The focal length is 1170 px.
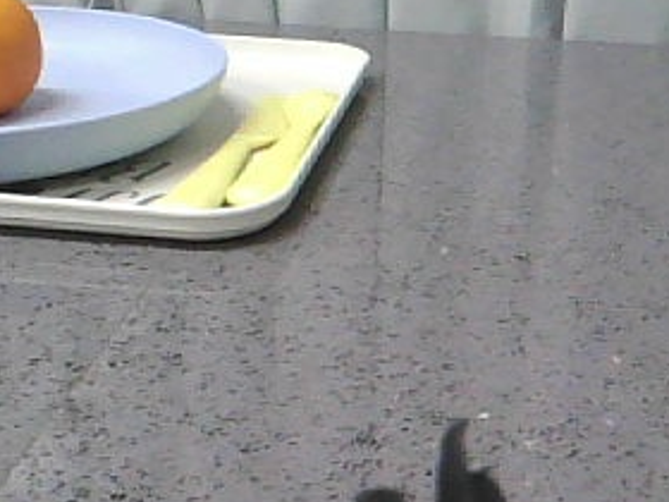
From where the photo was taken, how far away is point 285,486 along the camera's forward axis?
0.942 feet

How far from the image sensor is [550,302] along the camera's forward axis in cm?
38.0

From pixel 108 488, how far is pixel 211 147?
255 mm

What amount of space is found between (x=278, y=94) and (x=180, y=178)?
11.4cm

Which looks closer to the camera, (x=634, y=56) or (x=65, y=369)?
(x=65, y=369)

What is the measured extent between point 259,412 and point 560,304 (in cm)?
11.4

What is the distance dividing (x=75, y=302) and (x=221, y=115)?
0.20m

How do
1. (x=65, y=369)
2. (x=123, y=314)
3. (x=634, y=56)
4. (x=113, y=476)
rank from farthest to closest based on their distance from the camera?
1. (x=634, y=56)
2. (x=123, y=314)
3. (x=65, y=369)
4. (x=113, y=476)

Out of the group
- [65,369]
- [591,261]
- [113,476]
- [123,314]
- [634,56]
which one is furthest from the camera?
[634,56]

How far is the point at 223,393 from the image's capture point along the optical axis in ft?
1.07

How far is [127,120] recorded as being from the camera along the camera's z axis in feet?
1.50

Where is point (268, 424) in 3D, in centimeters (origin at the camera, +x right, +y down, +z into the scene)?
(-1.7, 4.6, 31.2)

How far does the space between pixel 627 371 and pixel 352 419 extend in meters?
0.09

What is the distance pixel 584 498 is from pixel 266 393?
0.09 metres

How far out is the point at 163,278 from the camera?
1.303ft

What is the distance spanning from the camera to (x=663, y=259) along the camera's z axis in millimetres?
414

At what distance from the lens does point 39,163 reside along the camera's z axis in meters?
0.45

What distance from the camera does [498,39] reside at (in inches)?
28.24

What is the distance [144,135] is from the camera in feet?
1.54

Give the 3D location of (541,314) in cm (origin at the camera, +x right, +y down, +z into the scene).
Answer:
(6.6, 2.0, 37.3)

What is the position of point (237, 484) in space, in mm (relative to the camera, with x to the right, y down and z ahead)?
(-23, 57, 288)

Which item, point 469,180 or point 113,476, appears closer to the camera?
point 113,476

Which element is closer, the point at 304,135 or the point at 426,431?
the point at 426,431
